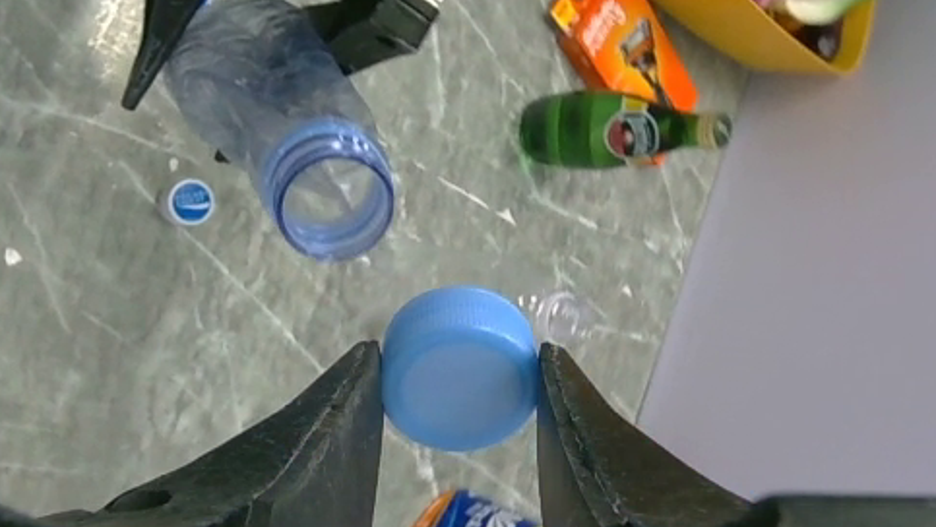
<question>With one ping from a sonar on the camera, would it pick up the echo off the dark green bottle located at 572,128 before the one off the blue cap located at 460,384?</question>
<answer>no</answer>
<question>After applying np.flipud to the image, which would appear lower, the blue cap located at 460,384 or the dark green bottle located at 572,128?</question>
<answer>the dark green bottle</answer>
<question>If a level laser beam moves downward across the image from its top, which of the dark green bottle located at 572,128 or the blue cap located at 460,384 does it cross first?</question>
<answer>the dark green bottle</answer>
